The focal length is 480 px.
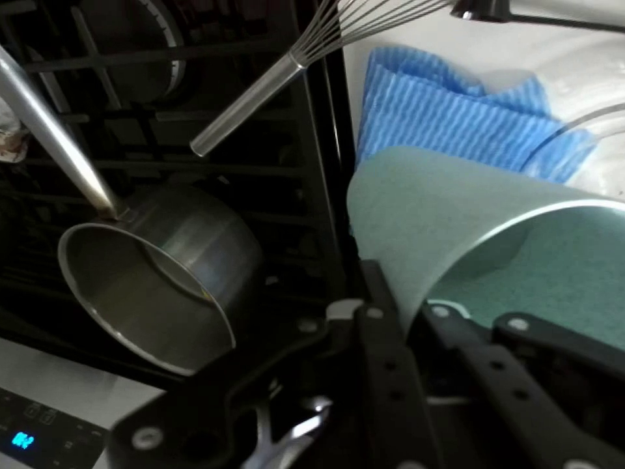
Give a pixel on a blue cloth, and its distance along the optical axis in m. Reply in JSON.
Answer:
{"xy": [455, 118], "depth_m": 0.346}

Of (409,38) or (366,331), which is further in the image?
(409,38)

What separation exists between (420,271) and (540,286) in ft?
0.287

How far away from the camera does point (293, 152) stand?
0.405 m

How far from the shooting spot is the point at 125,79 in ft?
1.423

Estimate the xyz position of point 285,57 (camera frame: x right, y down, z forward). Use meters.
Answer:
(-0.019, -0.123, 0.331)

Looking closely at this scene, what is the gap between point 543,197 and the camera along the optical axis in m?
0.136

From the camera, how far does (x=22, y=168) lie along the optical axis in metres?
0.597

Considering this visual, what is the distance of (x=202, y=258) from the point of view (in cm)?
41.3

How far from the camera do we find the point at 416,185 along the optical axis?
175 millimetres

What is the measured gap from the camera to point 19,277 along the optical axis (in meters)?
0.810

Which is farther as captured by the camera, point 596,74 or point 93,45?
point 93,45

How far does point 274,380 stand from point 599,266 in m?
0.132

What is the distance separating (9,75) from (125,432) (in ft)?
1.010

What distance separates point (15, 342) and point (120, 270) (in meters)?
0.363

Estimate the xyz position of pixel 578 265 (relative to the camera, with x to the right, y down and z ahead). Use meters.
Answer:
(0.099, 0.012, 0.181)

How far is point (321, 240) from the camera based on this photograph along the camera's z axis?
0.448m

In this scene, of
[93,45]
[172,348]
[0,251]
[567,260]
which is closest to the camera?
[567,260]
